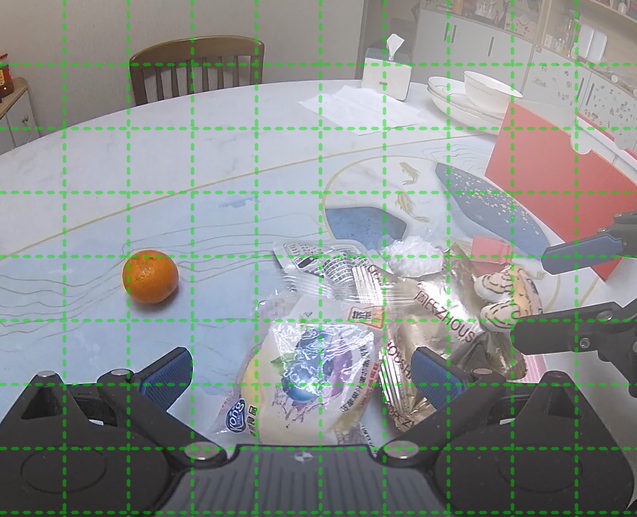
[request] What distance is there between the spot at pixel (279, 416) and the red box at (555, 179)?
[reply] 36.6 cm
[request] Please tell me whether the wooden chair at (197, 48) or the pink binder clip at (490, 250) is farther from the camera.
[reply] The wooden chair
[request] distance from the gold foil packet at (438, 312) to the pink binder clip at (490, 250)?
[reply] 7.4 cm
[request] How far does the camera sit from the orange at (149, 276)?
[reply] 18.9 cm
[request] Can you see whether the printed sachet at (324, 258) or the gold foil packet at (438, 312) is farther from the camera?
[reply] The printed sachet
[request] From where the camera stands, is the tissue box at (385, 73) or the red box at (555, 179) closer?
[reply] The red box
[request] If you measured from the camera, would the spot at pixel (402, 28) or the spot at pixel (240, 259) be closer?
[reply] The spot at pixel (240, 259)
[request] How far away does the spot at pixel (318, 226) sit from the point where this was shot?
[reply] 28.1 cm
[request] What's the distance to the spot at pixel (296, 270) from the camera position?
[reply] 23.0 cm
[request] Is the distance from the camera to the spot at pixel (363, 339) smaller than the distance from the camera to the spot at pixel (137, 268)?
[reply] Yes
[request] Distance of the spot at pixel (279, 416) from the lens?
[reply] 12.6 cm
